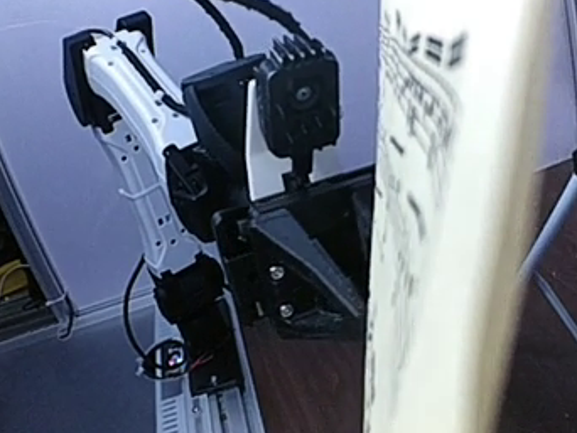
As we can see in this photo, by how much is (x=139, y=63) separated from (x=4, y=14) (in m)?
0.405

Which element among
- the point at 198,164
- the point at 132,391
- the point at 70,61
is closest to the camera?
the point at 198,164

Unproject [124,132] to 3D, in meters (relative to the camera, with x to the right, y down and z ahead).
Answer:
(-0.179, -0.089, 0.598)

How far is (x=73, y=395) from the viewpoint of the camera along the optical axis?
0.750 metres

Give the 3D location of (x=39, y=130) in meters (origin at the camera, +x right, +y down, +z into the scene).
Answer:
(-0.386, -0.126, 0.822)

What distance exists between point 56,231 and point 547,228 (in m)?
0.744

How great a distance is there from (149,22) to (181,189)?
0.232 m

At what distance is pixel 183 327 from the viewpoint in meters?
0.734

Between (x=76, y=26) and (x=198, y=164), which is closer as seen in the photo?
(x=198, y=164)

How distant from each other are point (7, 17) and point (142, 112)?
45.7 centimetres

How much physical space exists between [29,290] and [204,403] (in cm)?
57.3

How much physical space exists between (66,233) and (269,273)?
717 mm

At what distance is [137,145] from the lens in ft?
2.003

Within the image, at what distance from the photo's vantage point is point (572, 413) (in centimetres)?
49.6

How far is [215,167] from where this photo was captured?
0.394m

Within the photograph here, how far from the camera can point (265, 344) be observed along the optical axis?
751 millimetres

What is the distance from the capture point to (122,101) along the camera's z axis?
489 millimetres

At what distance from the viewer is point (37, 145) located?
831 millimetres

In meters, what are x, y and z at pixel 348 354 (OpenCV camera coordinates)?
(0.071, 0.170, 0.687)

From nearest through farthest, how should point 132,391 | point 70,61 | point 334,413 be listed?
point 70,61 → point 334,413 → point 132,391

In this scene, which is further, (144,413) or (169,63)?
(169,63)

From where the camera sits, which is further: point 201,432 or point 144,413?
point 144,413

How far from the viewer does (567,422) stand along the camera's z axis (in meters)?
0.490
